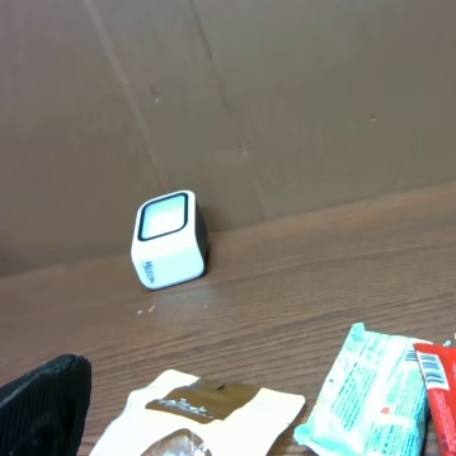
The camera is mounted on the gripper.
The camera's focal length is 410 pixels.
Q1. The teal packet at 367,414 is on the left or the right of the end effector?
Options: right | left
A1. right

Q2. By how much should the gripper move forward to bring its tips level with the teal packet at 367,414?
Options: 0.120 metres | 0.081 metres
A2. 0.120 metres

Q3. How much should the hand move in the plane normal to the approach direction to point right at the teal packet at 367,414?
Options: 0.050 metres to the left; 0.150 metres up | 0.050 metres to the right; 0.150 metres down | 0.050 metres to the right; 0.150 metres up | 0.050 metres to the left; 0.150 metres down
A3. 0.050 metres to the right; 0.150 metres down

